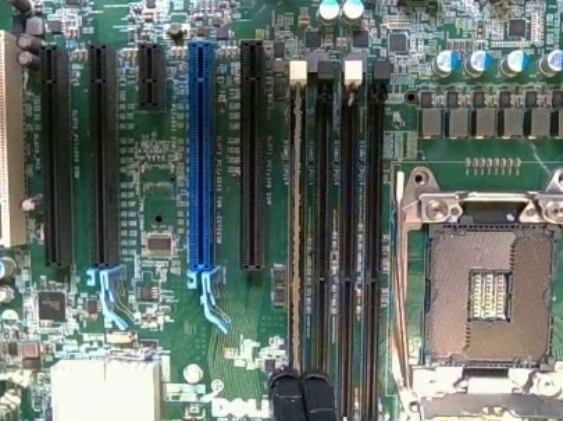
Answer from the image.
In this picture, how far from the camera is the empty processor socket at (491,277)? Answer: Close to 22.4 cm.
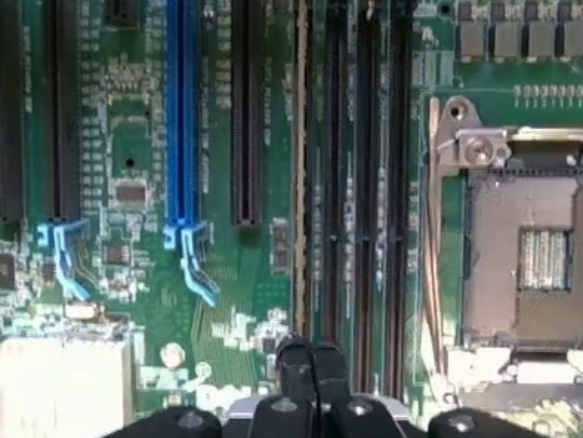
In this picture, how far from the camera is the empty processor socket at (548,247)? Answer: Close to 19.2 cm.
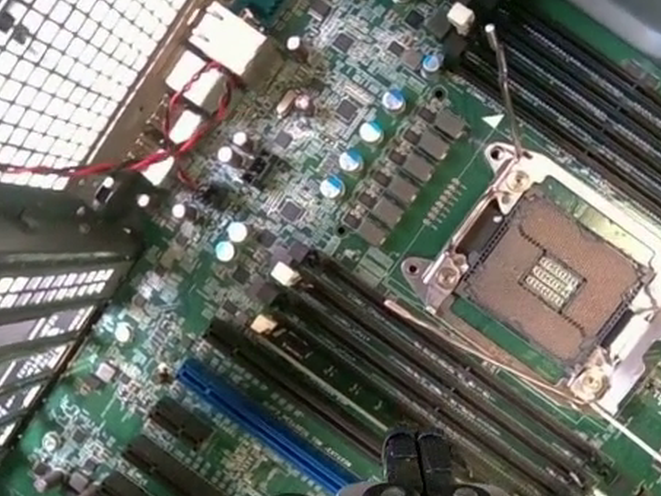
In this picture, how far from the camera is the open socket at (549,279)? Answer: Close to 22.1 cm.
